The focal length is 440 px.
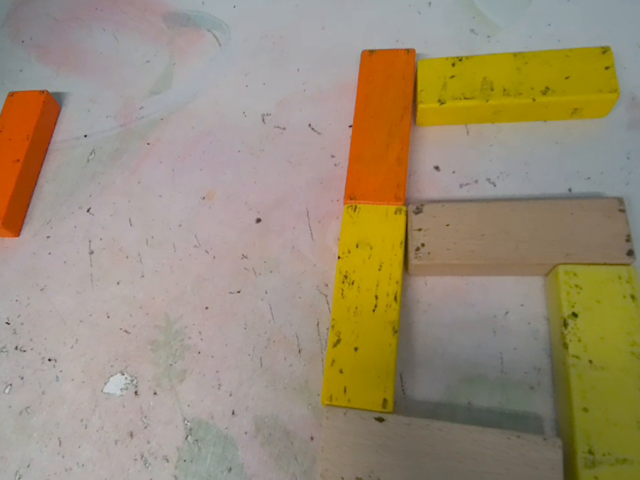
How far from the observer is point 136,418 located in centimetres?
19.3

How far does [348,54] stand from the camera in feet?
0.916

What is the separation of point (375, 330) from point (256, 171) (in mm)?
110

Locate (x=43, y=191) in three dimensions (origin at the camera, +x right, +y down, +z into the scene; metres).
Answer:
(-0.169, -0.027, 0.258)

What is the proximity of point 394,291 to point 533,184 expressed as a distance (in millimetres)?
90

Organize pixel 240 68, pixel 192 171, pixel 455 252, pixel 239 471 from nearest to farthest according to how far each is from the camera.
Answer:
pixel 239 471, pixel 455 252, pixel 192 171, pixel 240 68

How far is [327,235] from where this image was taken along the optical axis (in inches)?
8.98

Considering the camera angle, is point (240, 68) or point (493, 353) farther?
point (240, 68)

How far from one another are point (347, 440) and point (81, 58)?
0.955ft

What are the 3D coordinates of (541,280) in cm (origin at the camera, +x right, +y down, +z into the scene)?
(9.9, 1.9, 20.9)

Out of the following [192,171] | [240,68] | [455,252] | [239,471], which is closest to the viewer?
[239,471]

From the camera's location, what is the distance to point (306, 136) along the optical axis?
25.6 centimetres

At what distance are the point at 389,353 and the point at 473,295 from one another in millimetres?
51

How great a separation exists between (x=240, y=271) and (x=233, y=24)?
0.164m

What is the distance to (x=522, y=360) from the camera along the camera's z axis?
19.4 centimetres

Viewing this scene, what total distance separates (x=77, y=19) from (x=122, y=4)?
3.5cm

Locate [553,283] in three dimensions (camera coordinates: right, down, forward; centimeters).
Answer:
(9.9, 1.9, 19.9)

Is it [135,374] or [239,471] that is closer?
[239,471]

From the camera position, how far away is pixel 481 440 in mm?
168

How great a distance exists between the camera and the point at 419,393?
0.191m

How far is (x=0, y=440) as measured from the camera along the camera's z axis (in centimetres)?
19.3

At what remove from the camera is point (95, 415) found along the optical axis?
0.640ft
